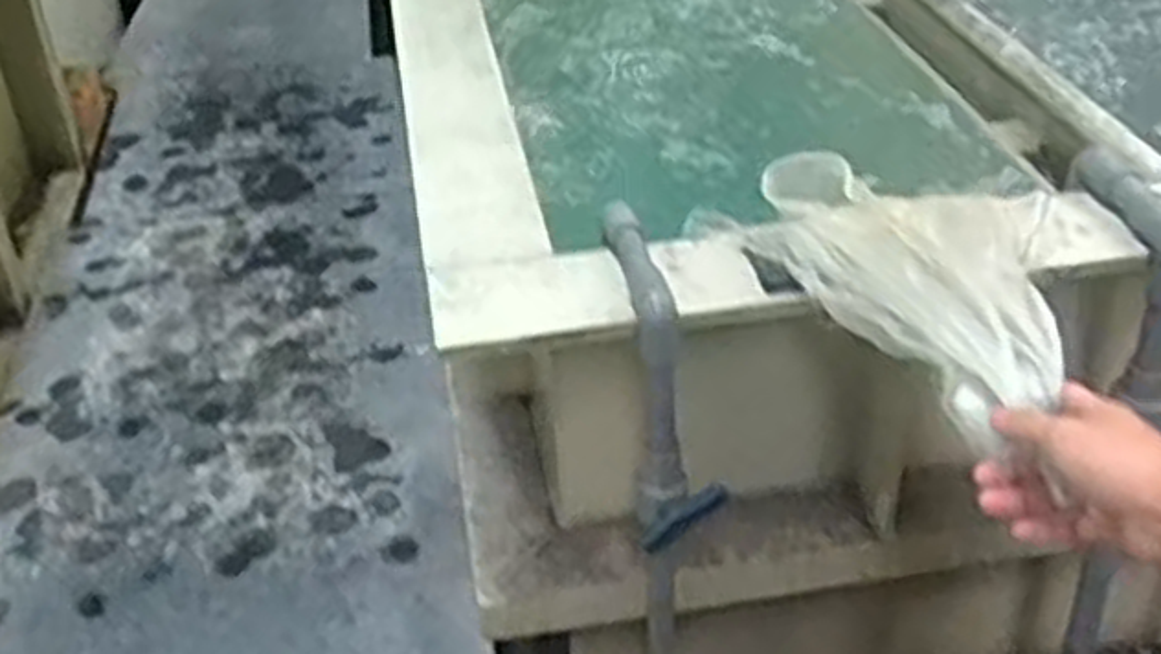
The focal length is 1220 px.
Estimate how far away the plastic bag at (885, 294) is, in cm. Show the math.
Edge pixels: (768, 165), (1061, 390)
Physical size ≈ 26.6 cm
Size in the image = √((1061 - 768)² + (390 - 165)²) = 369 px
Distance = focal length · physical size / size in the image = 1220 · 26.6 / 369 = 87.9 cm
